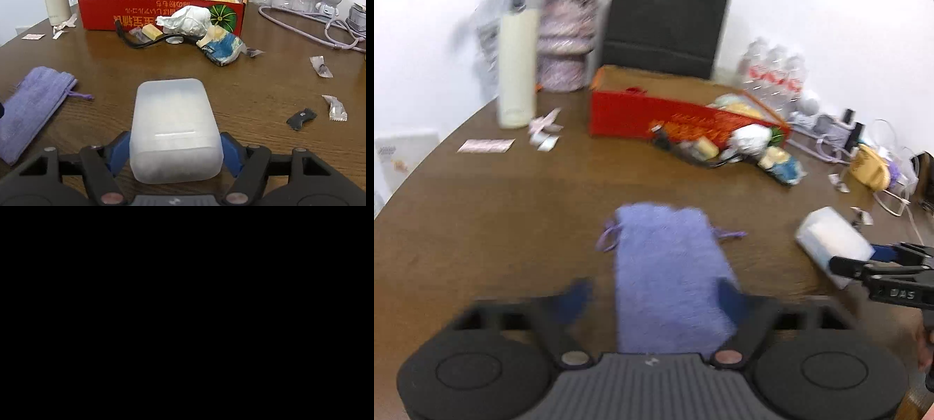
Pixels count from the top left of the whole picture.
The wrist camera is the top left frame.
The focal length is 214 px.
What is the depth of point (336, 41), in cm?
37.8
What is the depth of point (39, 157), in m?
0.074
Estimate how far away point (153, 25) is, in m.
0.367
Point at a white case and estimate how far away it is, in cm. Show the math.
Location: (176, 130)
Endpoints: (130, 134), (217, 127)
Span in the image = sqrt((217 - 130)**2 + (134 - 127)**2) = 87 px
True span ~ 5.2 cm
Distance = focal length * true span / span in the image = 214 * 5.2 / 87 = 12.8 cm
